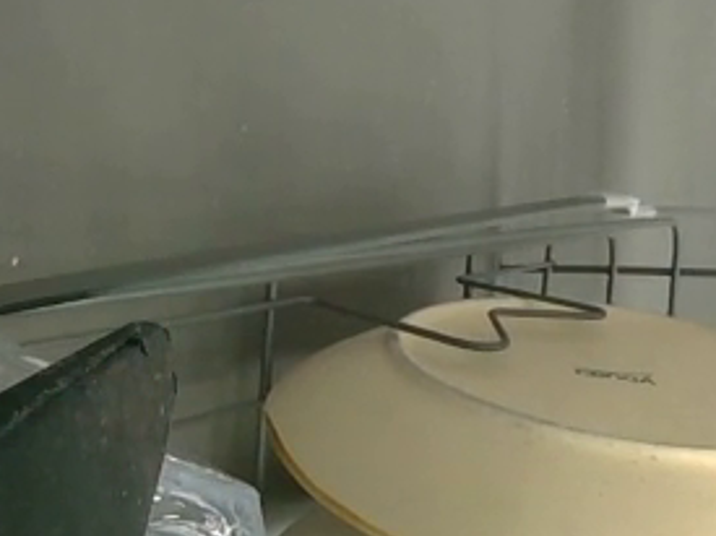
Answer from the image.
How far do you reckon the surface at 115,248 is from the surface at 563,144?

Looks like 26.1 centimetres.

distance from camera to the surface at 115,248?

The surface at 115,248 sits about 29.8 centimetres away.

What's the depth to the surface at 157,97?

Estimated at 30.1 centimetres.

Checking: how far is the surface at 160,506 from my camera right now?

Approximately 17.4 centimetres.

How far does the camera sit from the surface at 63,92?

Maybe 27.7 centimetres.

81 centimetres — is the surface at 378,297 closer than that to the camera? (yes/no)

yes

